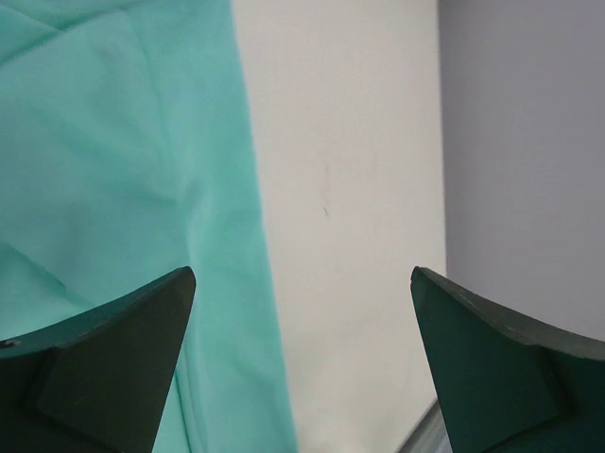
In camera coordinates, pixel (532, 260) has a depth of 23 inches.
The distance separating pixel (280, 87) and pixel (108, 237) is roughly 7 inches.
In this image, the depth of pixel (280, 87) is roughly 12 inches.
